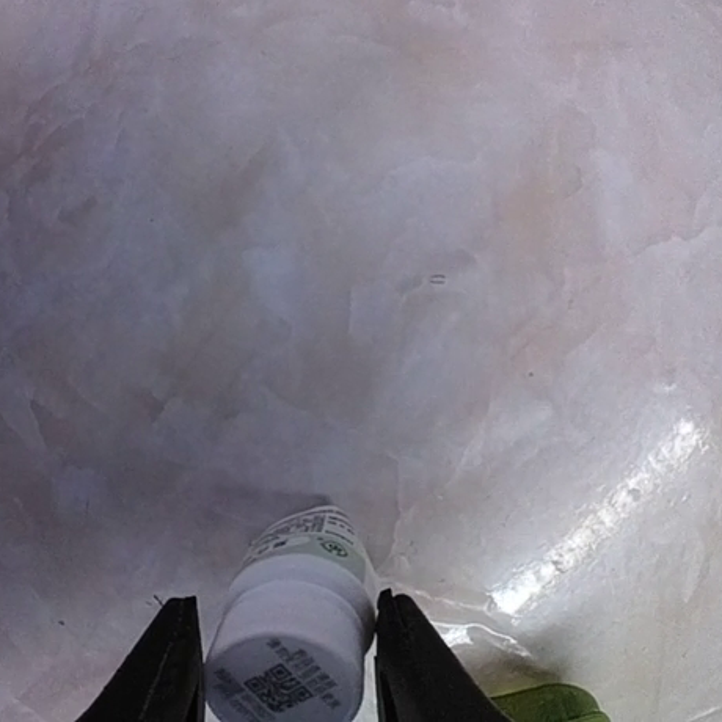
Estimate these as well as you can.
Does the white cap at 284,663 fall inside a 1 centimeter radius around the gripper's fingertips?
No.
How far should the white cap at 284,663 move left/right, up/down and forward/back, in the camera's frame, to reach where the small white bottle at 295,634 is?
0.2 centimeters right, 0.4 centimeters up, 0.1 centimeters forward.
